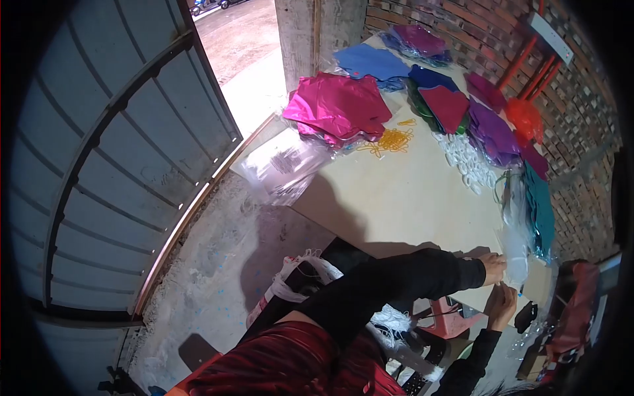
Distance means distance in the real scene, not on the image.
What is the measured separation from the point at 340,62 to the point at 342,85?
13.3cm

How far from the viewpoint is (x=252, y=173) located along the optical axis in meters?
0.424

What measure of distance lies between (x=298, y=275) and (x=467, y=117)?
680 mm

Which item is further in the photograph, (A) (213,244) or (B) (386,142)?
(A) (213,244)

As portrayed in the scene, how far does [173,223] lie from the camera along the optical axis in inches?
45.29

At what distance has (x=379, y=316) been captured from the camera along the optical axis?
46.6cm

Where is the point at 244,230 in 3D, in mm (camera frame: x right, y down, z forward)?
(-493, 216, 1214)

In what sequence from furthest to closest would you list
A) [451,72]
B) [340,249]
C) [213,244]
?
[213,244] → [451,72] → [340,249]

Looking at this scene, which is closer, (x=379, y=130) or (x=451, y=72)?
(x=379, y=130)

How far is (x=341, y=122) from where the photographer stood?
0.438 meters

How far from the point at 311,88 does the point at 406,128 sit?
281 millimetres

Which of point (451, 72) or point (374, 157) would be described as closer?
point (374, 157)

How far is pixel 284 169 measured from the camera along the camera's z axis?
42.4 centimetres

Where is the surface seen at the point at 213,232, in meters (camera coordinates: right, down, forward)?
(-0.734, 0.244, 1.217)

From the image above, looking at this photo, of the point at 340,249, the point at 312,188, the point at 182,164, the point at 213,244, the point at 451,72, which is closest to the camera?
the point at 312,188

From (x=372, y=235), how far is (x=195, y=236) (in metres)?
1.303

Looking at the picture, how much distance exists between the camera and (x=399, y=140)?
0.464 meters

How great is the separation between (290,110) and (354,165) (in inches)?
8.31

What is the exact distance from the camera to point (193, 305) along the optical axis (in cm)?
103.1

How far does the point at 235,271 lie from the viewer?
3.681 ft

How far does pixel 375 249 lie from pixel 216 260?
1.152 meters

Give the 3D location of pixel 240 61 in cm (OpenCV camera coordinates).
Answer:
(-133.9, -224.7, 260.6)

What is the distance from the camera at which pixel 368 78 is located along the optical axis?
510mm
